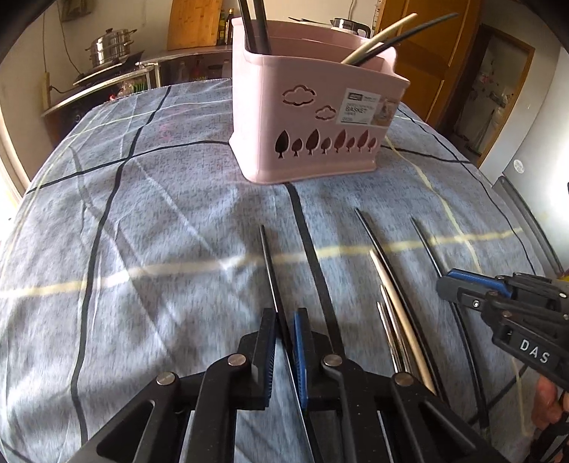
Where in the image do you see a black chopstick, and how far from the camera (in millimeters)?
[269,263], 146 millimeters

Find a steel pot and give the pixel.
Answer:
[109, 48]

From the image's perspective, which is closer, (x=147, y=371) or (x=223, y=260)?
(x=147, y=371)

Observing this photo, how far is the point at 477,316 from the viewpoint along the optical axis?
0.442 ft

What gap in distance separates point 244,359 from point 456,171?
1.272 feet

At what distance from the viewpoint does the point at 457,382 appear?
4.00 inches

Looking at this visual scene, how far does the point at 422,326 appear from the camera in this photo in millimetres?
128

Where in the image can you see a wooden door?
(433, 48)

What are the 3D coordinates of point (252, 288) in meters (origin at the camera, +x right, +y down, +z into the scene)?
(-0.019, 0.033, 0.134)

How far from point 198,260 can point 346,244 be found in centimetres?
10.4

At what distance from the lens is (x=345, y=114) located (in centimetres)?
17.2

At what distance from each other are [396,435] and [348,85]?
0.208m

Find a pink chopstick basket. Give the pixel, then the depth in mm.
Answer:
[312,116], 166 mm

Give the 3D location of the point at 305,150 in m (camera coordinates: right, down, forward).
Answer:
(0.018, -0.071, 0.193)

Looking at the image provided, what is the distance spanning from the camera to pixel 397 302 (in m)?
0.137

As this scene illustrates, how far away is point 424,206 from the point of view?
8.21 inches

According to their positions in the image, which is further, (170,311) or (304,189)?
(304,189)

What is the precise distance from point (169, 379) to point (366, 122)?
0.749 feet

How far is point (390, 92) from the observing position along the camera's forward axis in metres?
0.164

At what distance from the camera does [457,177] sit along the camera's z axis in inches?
10.76

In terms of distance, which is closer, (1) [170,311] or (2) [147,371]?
(2) [147,371]
